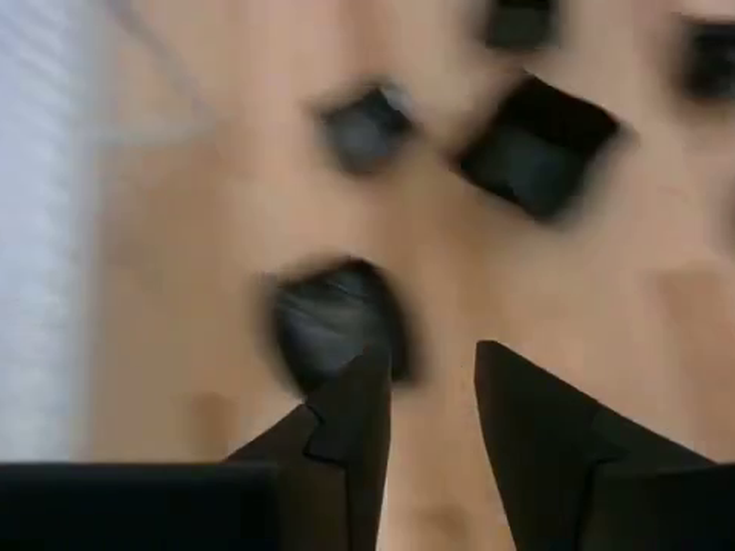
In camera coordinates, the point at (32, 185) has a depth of 39.8 cm.
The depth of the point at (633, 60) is 34.4 cm.
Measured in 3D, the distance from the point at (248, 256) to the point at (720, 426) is 30.6 cm.
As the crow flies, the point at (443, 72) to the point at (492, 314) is 18.7 cm.
